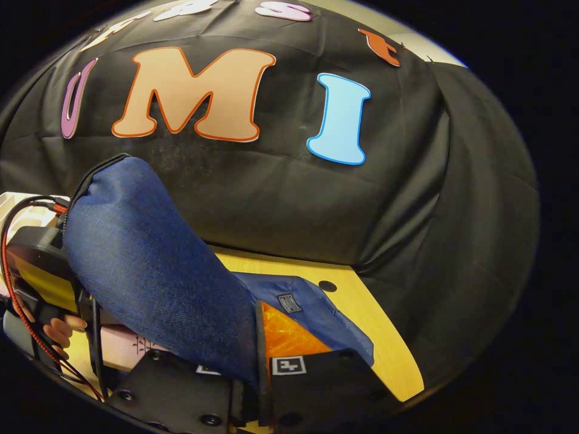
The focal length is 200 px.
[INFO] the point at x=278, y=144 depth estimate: 44cm
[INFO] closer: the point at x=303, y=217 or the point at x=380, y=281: the point at x=303, y=217
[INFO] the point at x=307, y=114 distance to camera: 42cm
